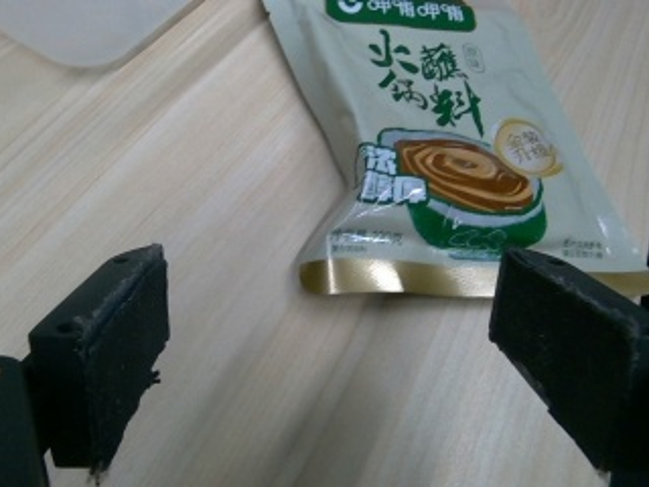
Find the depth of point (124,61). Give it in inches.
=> Roughly 7.1 in
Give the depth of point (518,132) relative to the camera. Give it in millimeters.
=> Roughly 184 mm
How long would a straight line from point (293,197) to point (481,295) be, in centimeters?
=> Roughly 7.2 cm
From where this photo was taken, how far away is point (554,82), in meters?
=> Roughly 0.214 m
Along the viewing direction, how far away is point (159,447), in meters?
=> Roughly 0.117 m
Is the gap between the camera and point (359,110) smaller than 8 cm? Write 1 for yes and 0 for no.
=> 0
